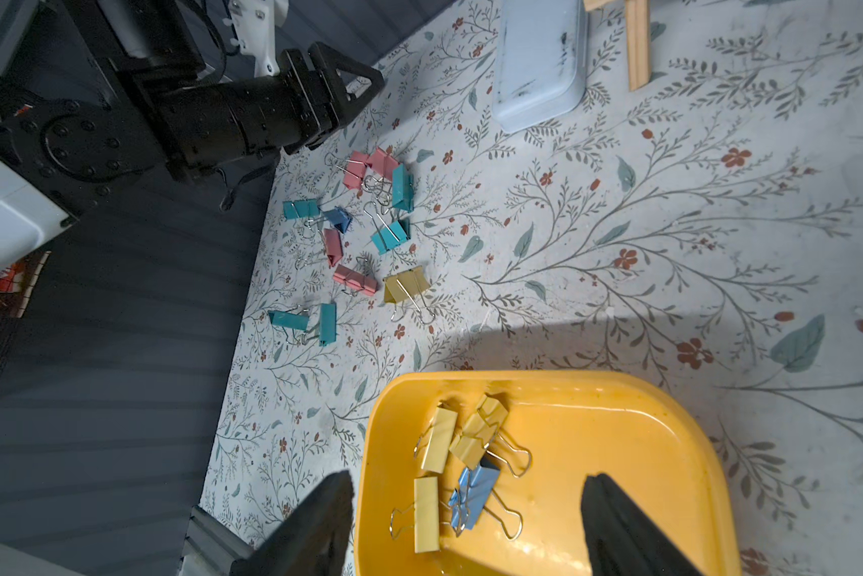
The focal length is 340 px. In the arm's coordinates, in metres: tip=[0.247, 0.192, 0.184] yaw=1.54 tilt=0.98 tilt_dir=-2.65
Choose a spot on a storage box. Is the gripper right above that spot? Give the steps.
Storage box: pixel (605, 431)
Where the gripper would land: (627, 456)
Error right in the image ~ -0.012 m
Error up in the image ~ 0.015 m
Image right, in the arm's axes = (cos(yaw), sin(yaw)) = (cos(1.54), sin(1.54)) = (0.031, 1.000)
Image up, in the arm's axes = (-sin(yaw), cos(yaw)) = (-1.000, 0.031)
Move = error right * image right + error up * image up = -0.012 * (0.031, 1.000) + 0.015 * (-1.000, 0.031) = (-0.015, -0.012) m
Target = tip + move = (0.247, 0.192) + (-0.015, -0.012) = (0.232, 0.180) m
Distance to move = sqrt((-0.015)**2 + (-0.012)**2) = 0.019 m
Lined up (within 0.02 m)? 0.019 < 0.02, so yes
